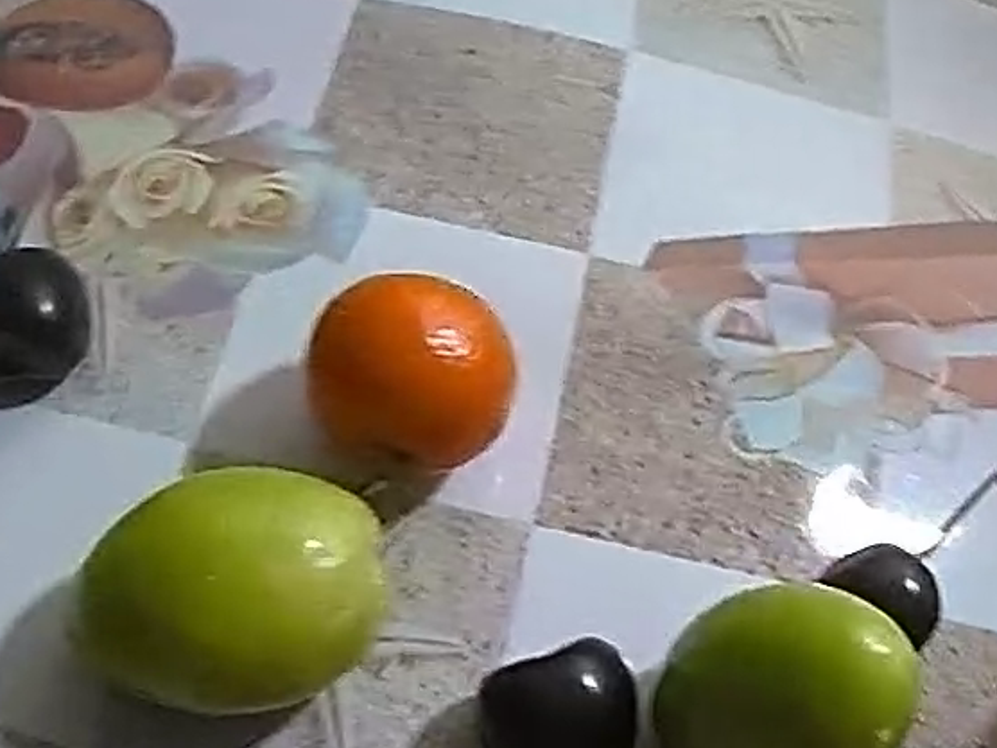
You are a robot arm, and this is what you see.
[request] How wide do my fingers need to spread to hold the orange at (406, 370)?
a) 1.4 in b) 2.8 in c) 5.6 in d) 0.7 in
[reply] a
